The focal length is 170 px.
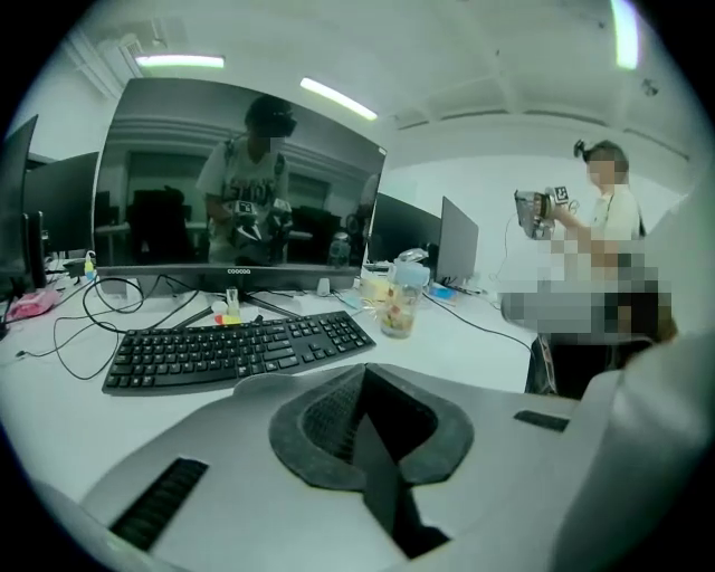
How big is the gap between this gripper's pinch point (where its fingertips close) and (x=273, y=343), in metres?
0.202

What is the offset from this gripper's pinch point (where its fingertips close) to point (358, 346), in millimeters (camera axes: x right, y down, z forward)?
(-12, 62, 185)

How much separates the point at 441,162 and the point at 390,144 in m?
1.458

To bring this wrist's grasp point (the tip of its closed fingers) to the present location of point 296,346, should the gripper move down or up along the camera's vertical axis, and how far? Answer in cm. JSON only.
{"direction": "down", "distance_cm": 5.0}

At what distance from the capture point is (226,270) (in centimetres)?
26.9

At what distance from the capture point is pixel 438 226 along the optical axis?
111.6 cm

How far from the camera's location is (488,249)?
6.313 ft

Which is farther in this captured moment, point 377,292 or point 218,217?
point 377,292

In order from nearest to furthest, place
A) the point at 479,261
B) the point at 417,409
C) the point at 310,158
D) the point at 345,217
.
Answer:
the point at 417,409
the point at 310,158
the point at 345,217
the point at 479,261

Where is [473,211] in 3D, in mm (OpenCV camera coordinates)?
(1619, -1038, 2059)

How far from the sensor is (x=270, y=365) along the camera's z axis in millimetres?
205

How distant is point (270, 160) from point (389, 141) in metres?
4.119

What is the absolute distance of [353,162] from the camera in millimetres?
347

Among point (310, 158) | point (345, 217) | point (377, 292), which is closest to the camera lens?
point (310, 158)

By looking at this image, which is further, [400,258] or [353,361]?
[400,258]

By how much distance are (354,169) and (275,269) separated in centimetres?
29.5

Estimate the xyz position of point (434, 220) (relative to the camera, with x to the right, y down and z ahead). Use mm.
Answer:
(511, -440, 1081)

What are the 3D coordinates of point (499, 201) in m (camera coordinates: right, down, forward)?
(1.880, -1.109, 1.759)

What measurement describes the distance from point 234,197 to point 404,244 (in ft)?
2.916

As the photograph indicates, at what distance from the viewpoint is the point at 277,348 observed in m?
0.237

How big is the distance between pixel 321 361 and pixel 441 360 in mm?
241

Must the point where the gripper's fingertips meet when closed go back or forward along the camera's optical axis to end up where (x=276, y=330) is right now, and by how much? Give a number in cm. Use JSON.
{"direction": "forward", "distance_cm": 16.2}

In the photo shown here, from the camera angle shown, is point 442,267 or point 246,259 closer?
point 246,259

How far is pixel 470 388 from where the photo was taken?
64 mm

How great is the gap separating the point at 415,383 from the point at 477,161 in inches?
124.96

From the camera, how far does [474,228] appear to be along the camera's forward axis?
0.975 metres

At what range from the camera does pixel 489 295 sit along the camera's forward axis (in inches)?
41.92
